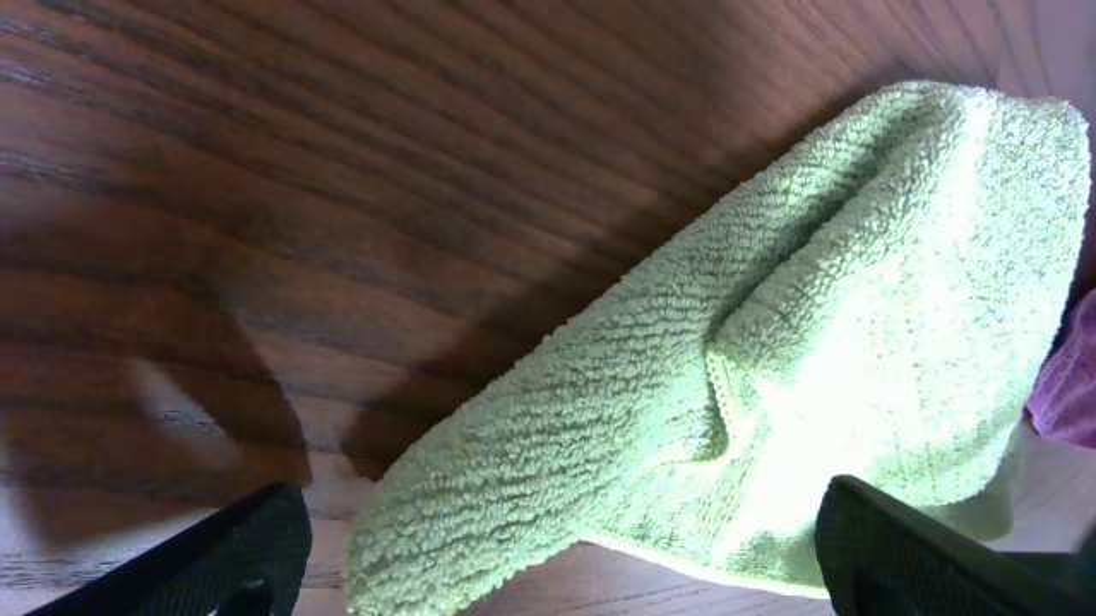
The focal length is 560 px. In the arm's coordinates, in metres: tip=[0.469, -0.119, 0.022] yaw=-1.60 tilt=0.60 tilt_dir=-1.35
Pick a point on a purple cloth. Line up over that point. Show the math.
Purple cloth: at (1064, 394)
Going straight down, the gripper lands at: (534, 494)
Gap right in the picture ~ 0.387 m
Gap up in the picture ~ -0.091 m (measured in the arm's xy plane; from this camera angle, the point appears above the landing spot)
Picture right, in the arm's axes = (cos(yaw), sin(yaw)) = (cos(-1.60), sin(-1.60)) = (-0.029, -1.000)
Picture up, in the arm's axes = (-sin(yaw), cos(yaw)) = (1.000, -0.029)
Move = gap right * picture right + gap up * picture up = 0.387 * (-0.029, -1.000) + (-0.091) * (1.000, -0.029) = (-0.102, -0.384) m
New position = tip + move = (0.469, -0.119) + (-0.102, -0.384) = (0.367, -0.503) m
Length of the move = sqrt((-0.102)**2 + (-0.384)**2) = 0.397 m
Already lined up (within 0.02 m)? 0.397 >= 0.02, so no
